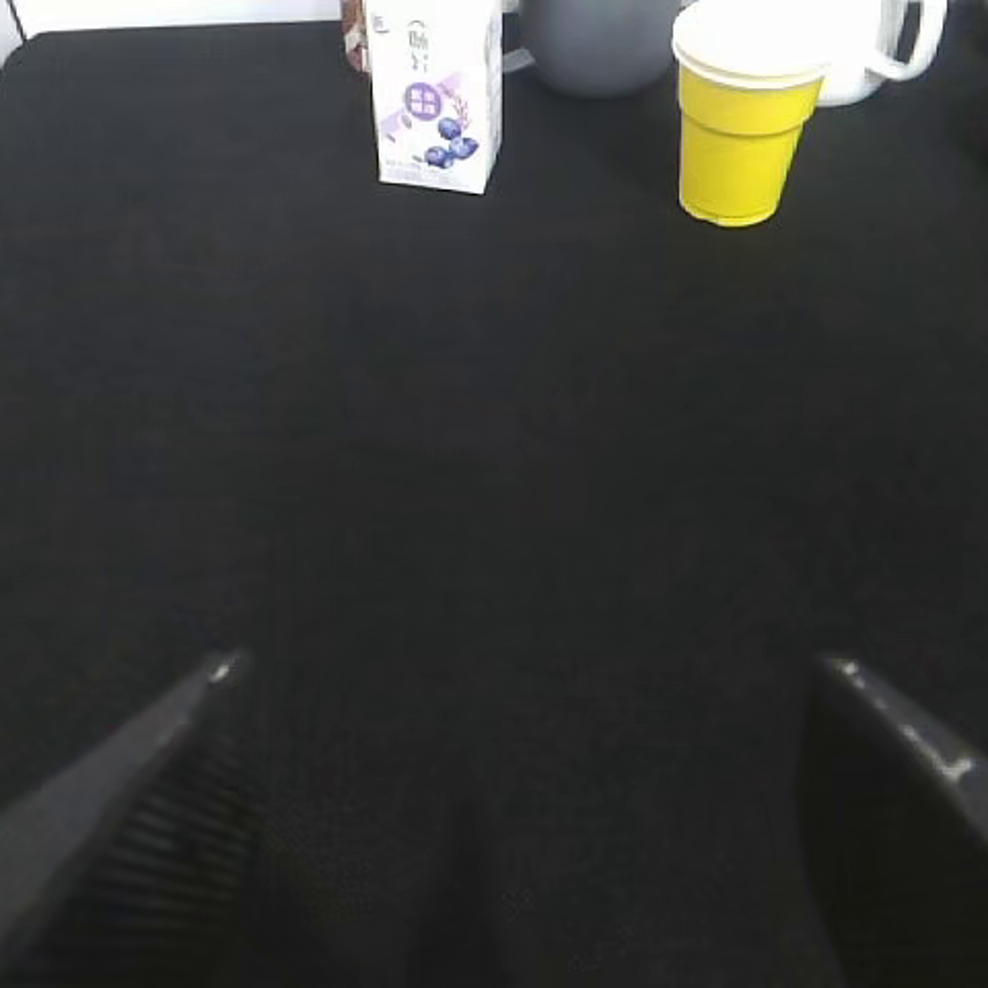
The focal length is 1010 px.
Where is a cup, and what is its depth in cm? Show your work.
Pixel: (752, 56)
Opposite edges: (682, 113), (812, 113)
Size in the image = 812 − 682 = 130 px
True size ≈ 5.4 cm
Depth = focal length × true size / size in the image = 1010 × 5.4 / 130 = 42.0 cm
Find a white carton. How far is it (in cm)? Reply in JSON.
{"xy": [435, 50], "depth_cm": 44.9}
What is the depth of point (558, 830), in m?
0.280
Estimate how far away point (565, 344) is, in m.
0.413
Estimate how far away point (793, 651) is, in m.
0.317
